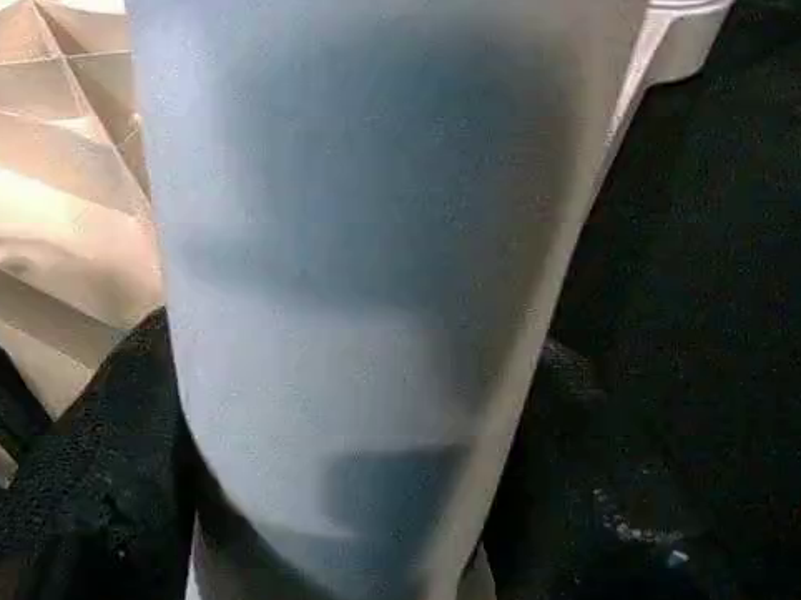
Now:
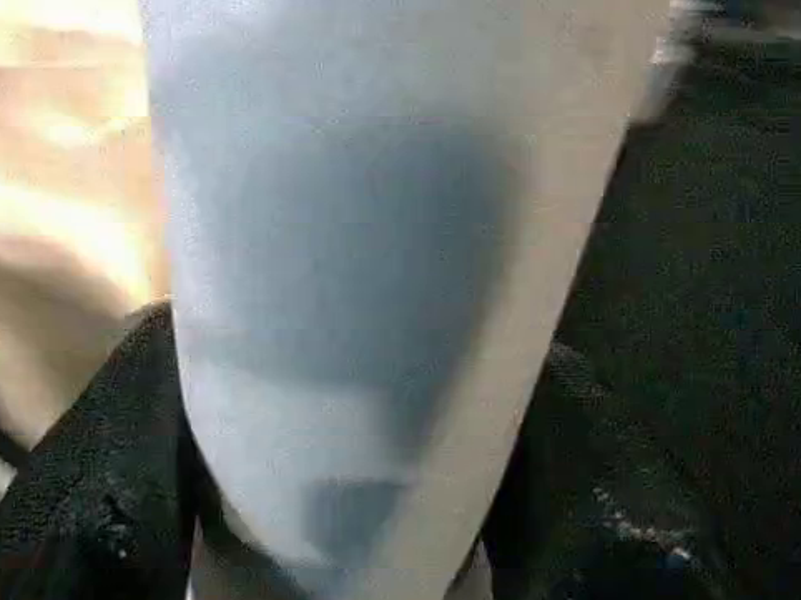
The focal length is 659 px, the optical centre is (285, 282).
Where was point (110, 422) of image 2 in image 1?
on the gripper
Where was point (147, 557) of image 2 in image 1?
on the gripper
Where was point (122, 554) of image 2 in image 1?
on the gripper
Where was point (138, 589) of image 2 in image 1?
on the gripper
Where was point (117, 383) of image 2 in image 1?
on the gripper
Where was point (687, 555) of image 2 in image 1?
on the gripper
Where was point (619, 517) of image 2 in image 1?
on the gripper
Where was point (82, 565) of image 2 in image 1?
on the gripper
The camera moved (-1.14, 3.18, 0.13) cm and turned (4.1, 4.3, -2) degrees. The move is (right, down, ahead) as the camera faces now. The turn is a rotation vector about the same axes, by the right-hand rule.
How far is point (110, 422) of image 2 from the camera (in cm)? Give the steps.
Match in image 1: it moves with the camera, so can't triangulate
Depth ~ 6.8 cm
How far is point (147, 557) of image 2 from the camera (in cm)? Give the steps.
Match in image 1: it moves with the camera, so can't triangulate
Depth ~ 6.1 cm
